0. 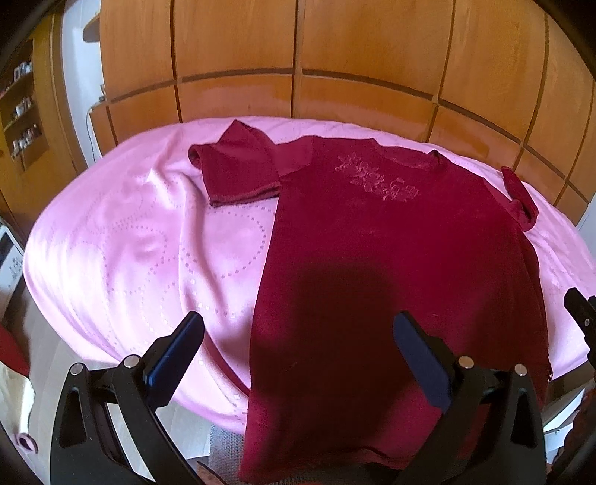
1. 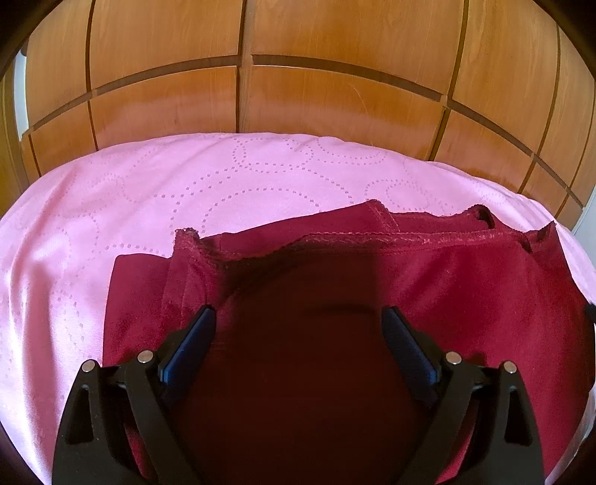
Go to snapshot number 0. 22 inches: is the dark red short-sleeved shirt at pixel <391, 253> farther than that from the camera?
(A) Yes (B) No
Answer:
(B)
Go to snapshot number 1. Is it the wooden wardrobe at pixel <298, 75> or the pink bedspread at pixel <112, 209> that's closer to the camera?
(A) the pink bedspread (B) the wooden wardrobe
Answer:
(A)
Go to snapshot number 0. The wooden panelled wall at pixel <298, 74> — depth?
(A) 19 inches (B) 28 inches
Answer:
(A)
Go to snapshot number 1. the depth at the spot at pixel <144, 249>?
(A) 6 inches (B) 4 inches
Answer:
(A)
